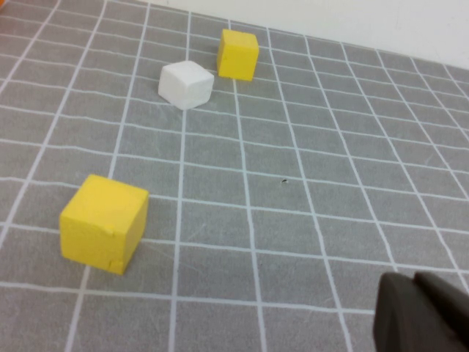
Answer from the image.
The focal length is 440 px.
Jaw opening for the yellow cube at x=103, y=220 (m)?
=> approx. 0.047 m
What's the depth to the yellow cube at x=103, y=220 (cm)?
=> approx. 22.7 cm
